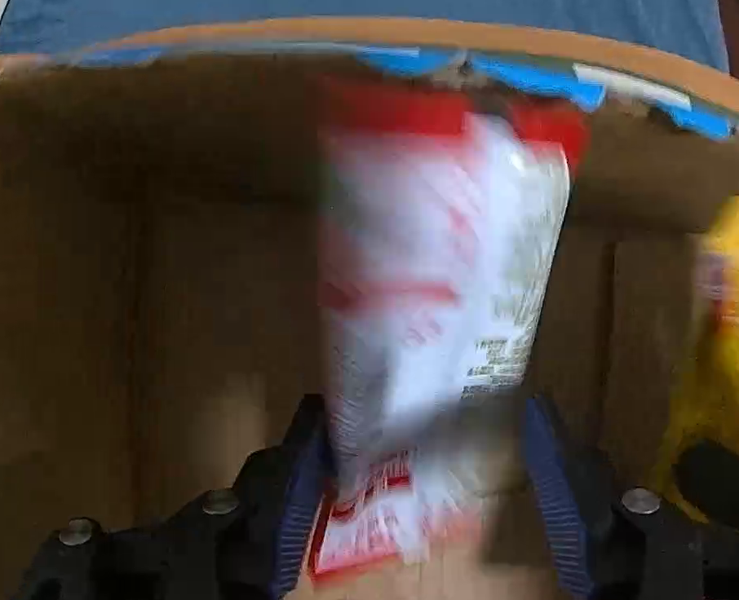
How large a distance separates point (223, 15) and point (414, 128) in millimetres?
591

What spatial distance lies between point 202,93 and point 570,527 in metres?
0.114

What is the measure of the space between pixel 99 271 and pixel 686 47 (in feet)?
2.633

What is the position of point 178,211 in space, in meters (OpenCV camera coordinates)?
(-0.073, -0.032, 0.177)

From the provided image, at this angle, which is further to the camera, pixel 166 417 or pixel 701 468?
pixel 166 417

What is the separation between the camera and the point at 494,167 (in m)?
0.082

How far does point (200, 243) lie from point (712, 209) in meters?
0.189

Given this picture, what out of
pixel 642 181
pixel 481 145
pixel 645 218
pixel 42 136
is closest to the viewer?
pixel 481 145

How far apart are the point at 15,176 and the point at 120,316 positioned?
0.073 meters

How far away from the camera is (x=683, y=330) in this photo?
0.167 meters

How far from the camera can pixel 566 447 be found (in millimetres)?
89

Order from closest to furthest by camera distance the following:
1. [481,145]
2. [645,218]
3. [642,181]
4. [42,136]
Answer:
1. [481,145]
2. [42,136]
3. [642,181]
4. [645,218]

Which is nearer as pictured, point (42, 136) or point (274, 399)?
point (42, 136)

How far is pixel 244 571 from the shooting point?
67 mm

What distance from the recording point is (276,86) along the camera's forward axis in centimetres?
9.9

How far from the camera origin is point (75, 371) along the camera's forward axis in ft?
0.449

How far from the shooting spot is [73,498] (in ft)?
0.422

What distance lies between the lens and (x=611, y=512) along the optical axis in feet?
0.233

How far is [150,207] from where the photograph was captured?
175 mm

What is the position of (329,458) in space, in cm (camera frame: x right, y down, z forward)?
(-0.9, 3.4, 10.5)

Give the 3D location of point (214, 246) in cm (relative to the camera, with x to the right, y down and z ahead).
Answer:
(-5.7, -1.9, 17.8)

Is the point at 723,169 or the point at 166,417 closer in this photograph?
the point at 723,169

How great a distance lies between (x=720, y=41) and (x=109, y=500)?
0.938m
